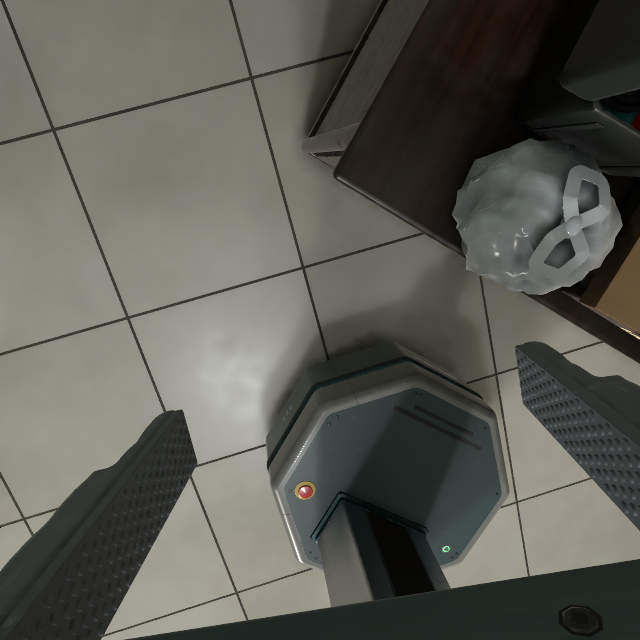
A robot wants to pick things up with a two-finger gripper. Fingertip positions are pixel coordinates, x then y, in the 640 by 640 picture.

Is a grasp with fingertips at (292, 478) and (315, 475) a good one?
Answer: No

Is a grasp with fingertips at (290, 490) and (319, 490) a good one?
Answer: Yes

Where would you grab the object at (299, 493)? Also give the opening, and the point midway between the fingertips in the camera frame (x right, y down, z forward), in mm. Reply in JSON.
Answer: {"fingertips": [[292, 491], [318, 489]], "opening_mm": 58, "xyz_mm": [-33, 386, 1196]}

